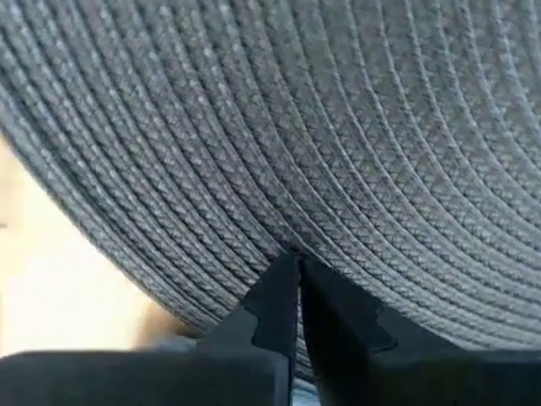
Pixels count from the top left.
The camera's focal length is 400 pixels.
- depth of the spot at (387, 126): 0.090m
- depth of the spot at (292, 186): 0.093m
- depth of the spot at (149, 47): 0.077m
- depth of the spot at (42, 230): 0.092m
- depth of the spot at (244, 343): 0.060m
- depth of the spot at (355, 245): 0.103m
